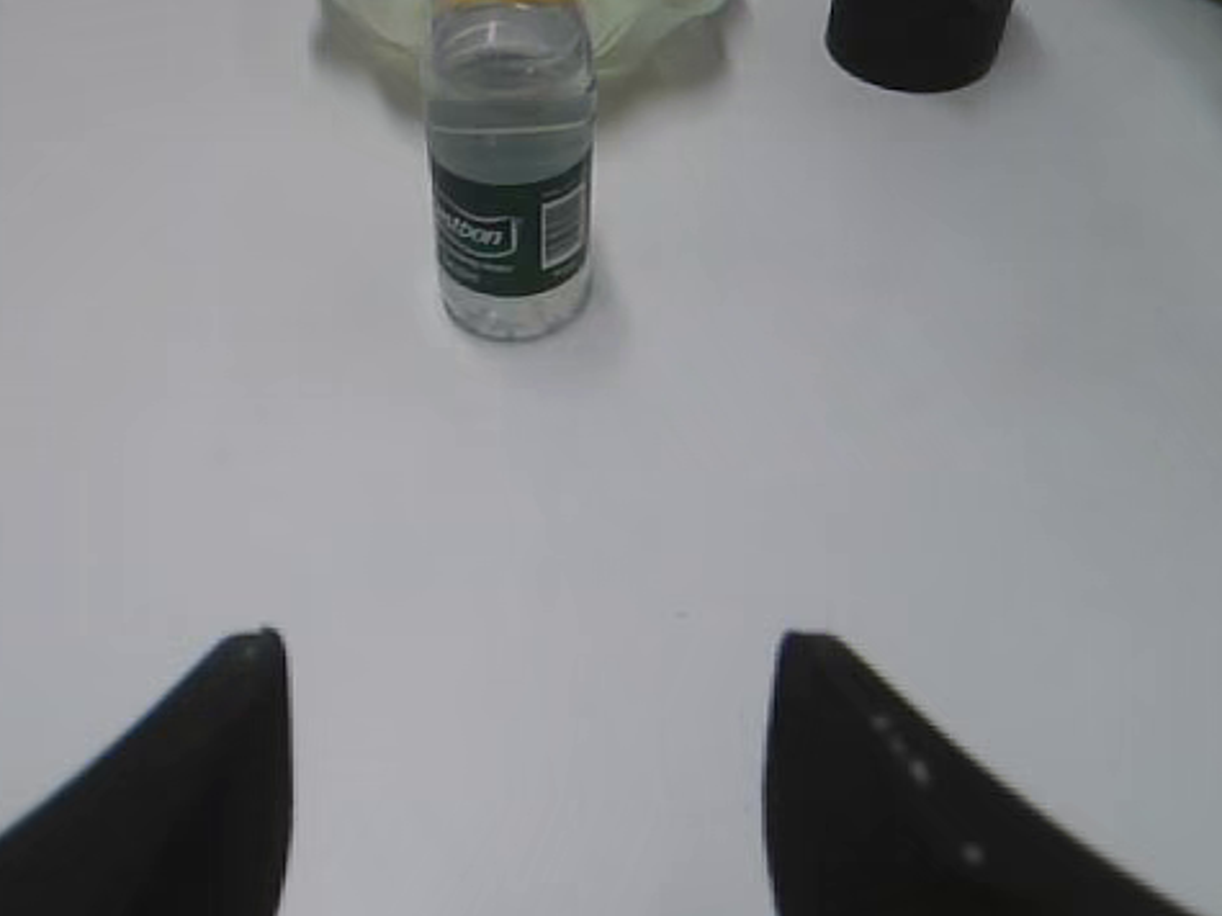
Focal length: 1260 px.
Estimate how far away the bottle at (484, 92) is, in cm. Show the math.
Actual span ~ 5.6 cm
Edge pixels: (423, 92), (595, 92)
Span in the image = 595 - 423 = 172 px
Depth = focal length * actual span / span in the image = 1260 * 5.6 / 172 = 41.0 cm
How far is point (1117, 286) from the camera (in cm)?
49.3
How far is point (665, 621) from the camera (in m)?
0.398
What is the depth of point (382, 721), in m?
0.376
